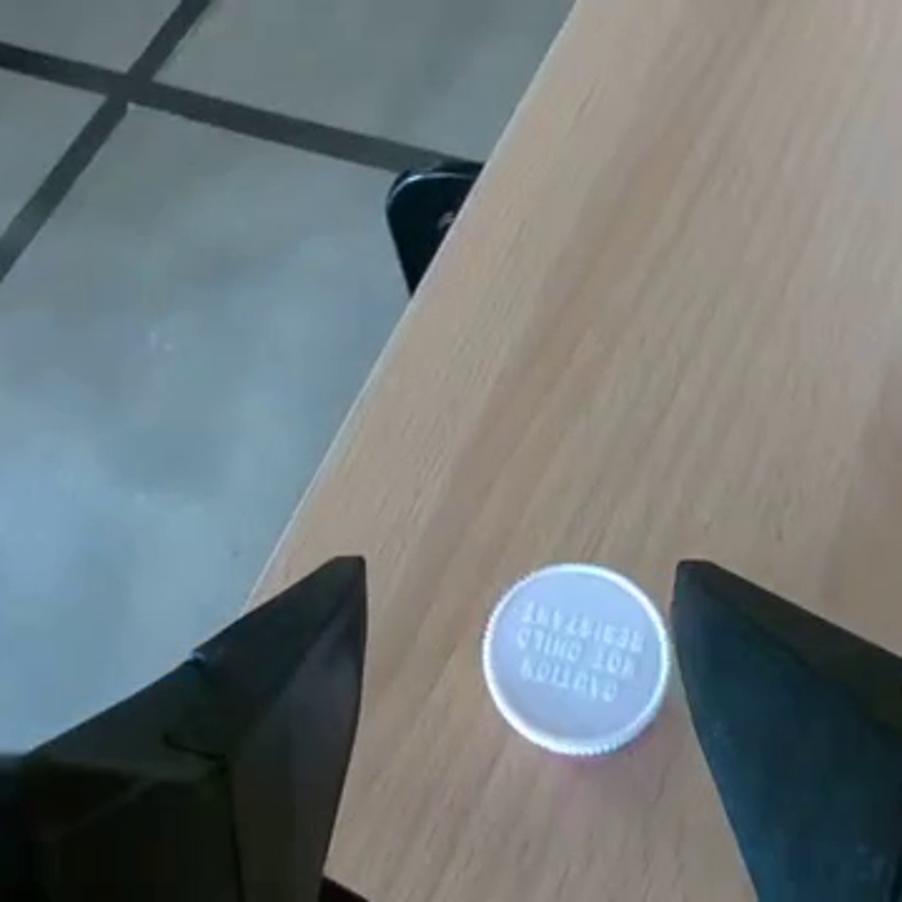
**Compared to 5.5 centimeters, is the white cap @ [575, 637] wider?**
No.

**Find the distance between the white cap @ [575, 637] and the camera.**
4.5 inches.

